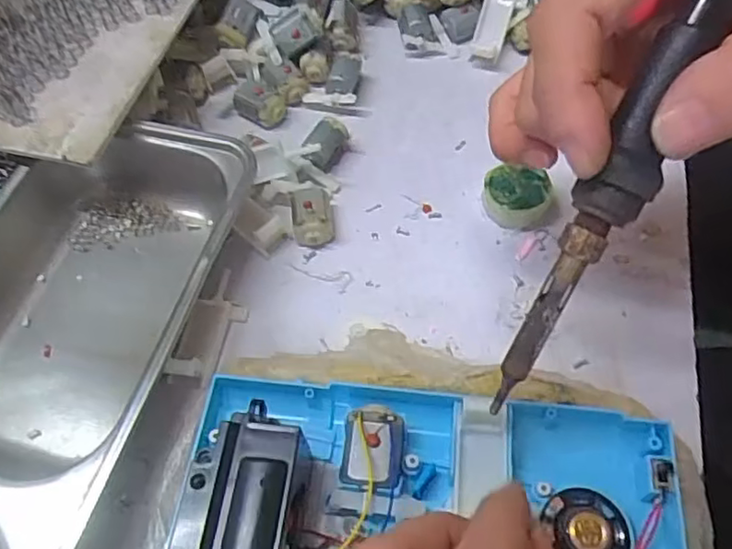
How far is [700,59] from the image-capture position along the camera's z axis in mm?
159

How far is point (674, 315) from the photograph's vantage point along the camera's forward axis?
283mm

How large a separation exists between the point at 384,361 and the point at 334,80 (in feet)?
0.61

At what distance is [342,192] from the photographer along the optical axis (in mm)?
329

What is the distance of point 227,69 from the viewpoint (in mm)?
364

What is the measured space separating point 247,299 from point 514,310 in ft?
0.41

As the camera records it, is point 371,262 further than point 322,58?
No

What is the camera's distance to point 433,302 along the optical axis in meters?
0.29

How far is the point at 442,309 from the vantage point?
0.960 ft

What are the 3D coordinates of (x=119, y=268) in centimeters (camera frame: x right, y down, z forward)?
(-11.9, -0.3, 30.3)

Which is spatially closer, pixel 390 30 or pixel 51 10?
pixel 51 10

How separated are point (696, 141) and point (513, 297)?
0.462ft

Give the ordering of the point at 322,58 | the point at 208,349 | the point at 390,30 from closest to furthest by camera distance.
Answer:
1. the point at 208,349
2. the point at 322,58
3. the point at 390,30

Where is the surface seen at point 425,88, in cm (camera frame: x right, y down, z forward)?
(3.5, -11.0, 37.1)

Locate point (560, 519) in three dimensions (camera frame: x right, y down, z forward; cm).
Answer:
(6.4, 8.1, 20.6)

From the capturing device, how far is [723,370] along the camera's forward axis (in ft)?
1.26

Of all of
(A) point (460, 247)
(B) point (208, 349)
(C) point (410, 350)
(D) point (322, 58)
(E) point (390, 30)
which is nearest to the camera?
(C) point (410, 350)

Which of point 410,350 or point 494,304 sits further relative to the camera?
point 494,304

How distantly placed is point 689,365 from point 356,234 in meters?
0.16

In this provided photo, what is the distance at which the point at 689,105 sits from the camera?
159 mm

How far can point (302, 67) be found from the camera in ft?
1.19

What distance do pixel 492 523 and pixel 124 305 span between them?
0.20m

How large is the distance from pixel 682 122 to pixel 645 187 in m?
0.02
